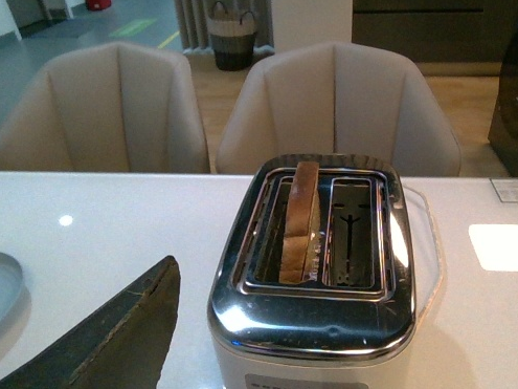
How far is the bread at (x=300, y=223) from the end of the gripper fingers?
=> Roughly 22.7 cm.
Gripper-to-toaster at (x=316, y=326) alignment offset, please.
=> About 0.8 cm to the left and 15.3 cm down.
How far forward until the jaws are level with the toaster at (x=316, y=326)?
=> Looks like 11.5 cm.
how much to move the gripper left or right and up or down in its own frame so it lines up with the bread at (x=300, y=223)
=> In the tool frame, pointing the fingers straight at the bread at (x=300, y=223) calls for a shift of 2.1 cm to the left and 12.3 cm down.
